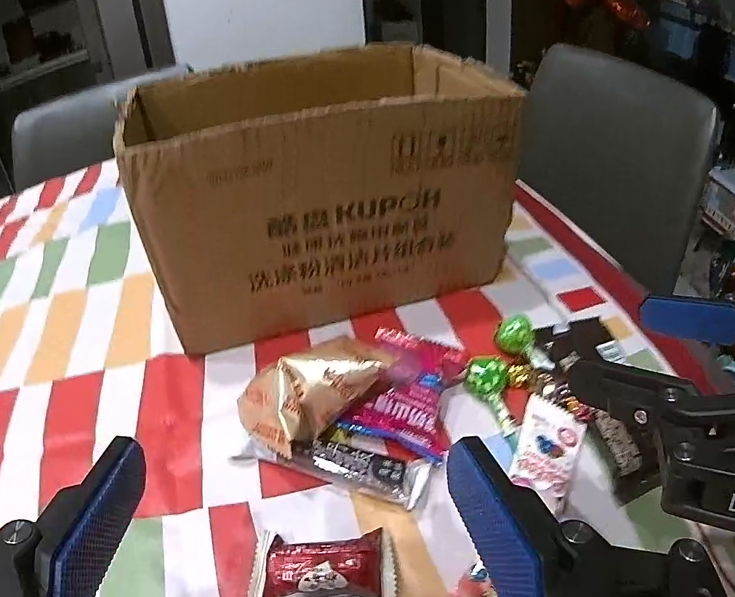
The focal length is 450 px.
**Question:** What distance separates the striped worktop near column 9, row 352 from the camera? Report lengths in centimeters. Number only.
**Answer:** 27.6

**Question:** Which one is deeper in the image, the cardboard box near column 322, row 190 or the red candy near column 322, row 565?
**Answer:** cardboard box

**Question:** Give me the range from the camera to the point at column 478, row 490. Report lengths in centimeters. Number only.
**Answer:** 9.7

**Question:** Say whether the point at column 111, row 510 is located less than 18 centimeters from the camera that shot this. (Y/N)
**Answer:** Y.

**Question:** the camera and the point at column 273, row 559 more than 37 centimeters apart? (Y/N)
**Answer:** N.

